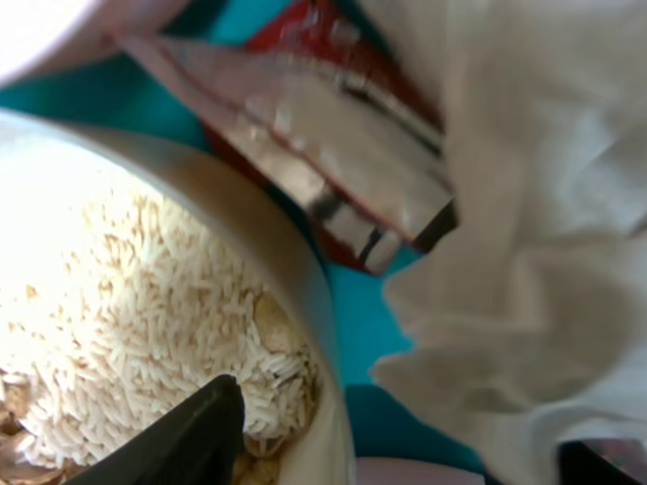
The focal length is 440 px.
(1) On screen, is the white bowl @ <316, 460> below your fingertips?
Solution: Yes
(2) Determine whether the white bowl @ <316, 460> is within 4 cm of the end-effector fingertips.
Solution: Yes
